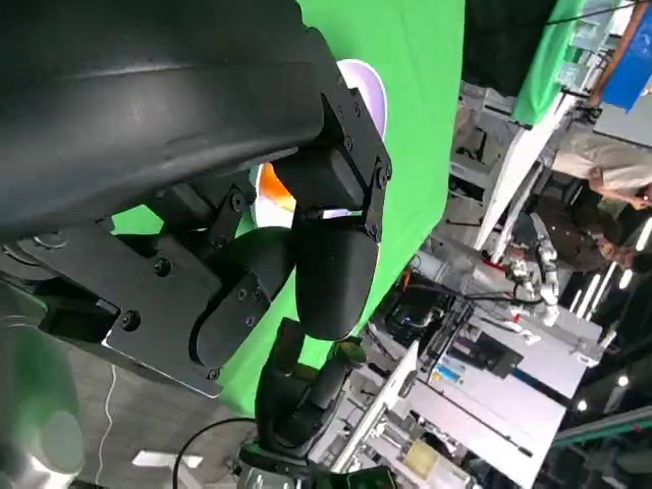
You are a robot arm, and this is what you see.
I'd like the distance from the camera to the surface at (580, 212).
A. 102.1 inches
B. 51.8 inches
A.
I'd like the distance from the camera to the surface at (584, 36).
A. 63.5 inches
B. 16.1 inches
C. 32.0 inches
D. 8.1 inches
C.
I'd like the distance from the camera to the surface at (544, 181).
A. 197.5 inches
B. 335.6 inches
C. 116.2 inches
C.
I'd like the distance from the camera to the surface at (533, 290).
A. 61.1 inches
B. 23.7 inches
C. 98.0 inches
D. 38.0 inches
C.
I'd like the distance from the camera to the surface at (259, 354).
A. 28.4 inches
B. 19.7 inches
B.
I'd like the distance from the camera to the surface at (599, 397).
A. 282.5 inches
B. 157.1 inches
B.
